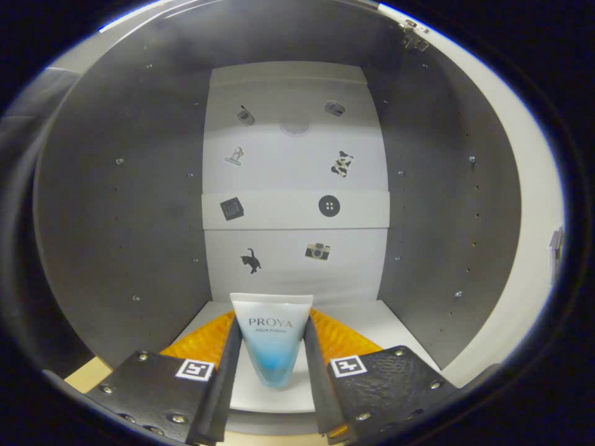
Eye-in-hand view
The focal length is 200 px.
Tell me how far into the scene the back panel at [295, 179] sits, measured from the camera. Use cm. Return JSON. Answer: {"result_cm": 35.9}
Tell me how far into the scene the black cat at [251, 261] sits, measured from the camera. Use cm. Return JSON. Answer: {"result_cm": 36.8}
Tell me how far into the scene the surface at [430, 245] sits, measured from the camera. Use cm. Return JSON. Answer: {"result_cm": 23.0}
